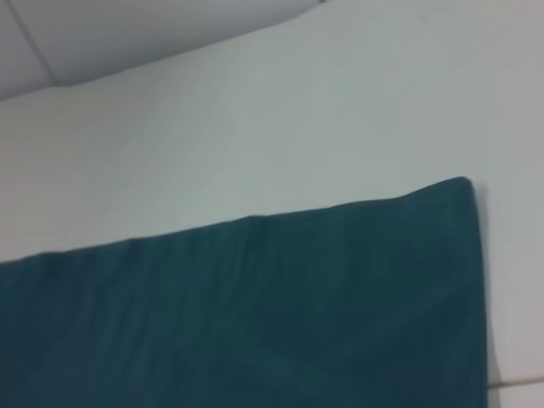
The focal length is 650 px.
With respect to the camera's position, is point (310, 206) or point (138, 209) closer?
point (310, 206)

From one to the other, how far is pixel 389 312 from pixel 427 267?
3.9 centimetres

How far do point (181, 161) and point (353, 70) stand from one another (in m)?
0.191

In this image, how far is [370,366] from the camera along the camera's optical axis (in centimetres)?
35.2

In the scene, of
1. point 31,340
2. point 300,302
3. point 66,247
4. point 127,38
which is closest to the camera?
point 300,302

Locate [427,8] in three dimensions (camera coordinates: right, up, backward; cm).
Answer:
(16.6, 20.9, -70.1)

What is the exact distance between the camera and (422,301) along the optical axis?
1.233 ft

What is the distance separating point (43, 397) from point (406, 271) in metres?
0.242

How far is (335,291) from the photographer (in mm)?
406

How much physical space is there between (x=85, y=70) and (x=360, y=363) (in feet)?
2.257

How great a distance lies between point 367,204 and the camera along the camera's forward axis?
0.464 m

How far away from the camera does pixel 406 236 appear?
423mm

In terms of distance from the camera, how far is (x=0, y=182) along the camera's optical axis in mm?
721

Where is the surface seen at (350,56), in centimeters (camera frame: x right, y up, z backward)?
(8.1, 15.1, -67.3)

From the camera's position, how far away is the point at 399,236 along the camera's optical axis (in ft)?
1.395

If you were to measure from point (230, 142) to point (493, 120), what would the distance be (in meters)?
0.237

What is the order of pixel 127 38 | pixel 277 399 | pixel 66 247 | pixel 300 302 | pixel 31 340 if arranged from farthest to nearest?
pixel 127 38 > pixel 66 247 > pixel 31 340 > pixel 300 302 > pixel 277 399

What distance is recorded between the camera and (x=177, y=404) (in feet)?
1.244

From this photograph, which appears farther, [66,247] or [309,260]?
[66,247]

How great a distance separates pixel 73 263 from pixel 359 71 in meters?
0.321

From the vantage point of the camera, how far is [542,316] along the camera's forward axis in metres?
0.343

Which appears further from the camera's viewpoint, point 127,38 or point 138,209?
point 127,38

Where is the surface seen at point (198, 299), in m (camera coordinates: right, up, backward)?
(-0.050, -0.065, -0.446)
